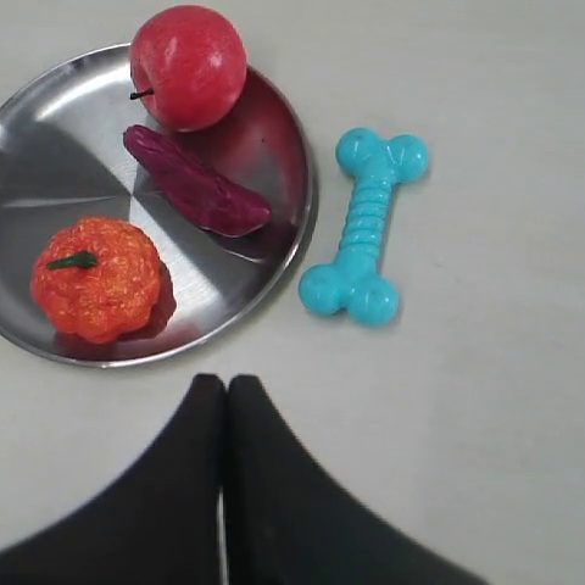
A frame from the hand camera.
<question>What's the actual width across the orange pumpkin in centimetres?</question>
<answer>7.8 cm</answer>
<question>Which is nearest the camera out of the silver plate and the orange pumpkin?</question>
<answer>the orange pumpkin</answer>
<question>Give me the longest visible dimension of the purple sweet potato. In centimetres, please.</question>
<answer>11.3 cm</answer>
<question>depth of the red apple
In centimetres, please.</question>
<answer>39.0 cm</answer>
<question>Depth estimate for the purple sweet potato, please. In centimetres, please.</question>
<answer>39.0 cm</answer>
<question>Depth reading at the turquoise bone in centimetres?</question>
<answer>37.6 cm</answer>
